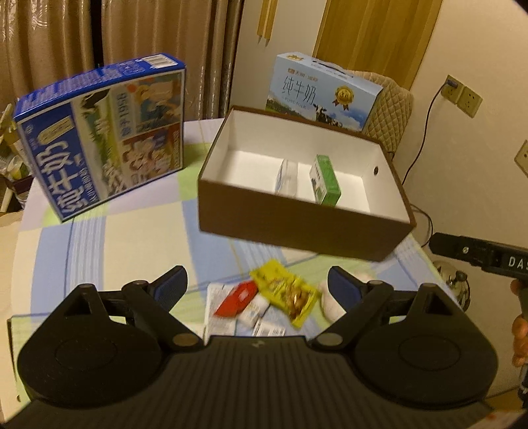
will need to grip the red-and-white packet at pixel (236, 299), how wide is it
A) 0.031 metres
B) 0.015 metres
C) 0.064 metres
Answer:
A)
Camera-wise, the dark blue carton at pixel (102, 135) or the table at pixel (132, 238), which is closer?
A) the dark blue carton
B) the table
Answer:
A)
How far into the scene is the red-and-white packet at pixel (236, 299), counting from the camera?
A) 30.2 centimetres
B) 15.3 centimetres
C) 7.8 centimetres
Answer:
A)
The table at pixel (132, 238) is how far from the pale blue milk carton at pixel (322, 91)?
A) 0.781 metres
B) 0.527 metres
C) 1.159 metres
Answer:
B)
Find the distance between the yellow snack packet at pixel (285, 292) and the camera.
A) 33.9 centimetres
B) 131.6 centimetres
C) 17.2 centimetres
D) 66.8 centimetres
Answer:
A)
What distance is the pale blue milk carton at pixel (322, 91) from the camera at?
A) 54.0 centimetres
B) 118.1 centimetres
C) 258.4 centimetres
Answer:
A)
